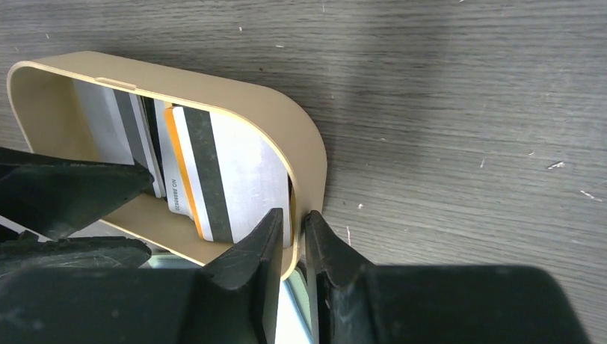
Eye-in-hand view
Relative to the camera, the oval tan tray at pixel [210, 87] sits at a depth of 14.5 cm.
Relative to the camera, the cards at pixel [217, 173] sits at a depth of 16.6 cm.
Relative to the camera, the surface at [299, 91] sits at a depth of 15.7 cm.
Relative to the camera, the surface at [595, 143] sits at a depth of 11.9 cm.
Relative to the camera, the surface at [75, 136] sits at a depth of 21.2 cm.
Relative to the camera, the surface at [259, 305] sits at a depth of 6.7 cm.
